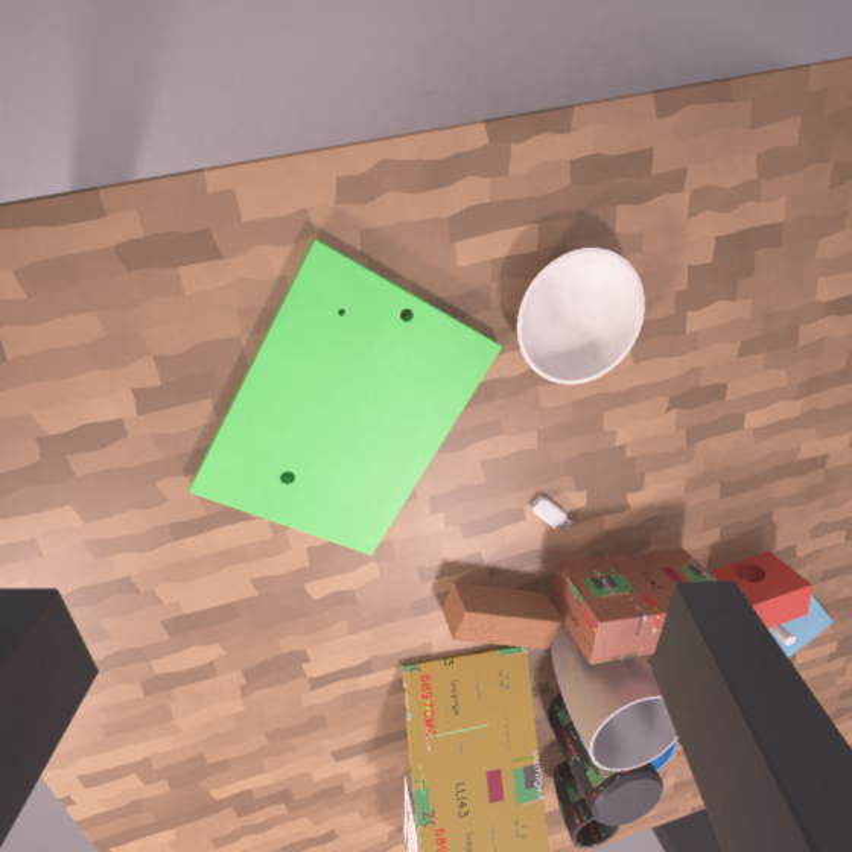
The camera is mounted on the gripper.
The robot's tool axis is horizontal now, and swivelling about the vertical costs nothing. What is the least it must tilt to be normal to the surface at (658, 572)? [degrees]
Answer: 0°
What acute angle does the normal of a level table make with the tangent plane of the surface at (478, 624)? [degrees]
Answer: 90°
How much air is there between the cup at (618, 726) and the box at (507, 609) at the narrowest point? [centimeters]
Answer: 2.9 cm
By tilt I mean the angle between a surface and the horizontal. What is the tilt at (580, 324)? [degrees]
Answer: 0°
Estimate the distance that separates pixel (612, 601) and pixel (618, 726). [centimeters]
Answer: 15.1 cm
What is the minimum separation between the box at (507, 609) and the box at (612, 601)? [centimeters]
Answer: 0.8 cm
